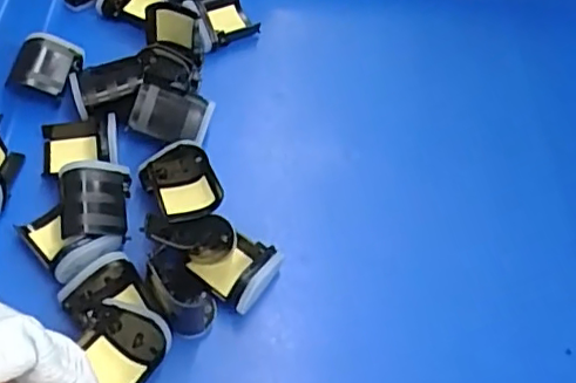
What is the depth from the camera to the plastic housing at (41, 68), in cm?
38.2
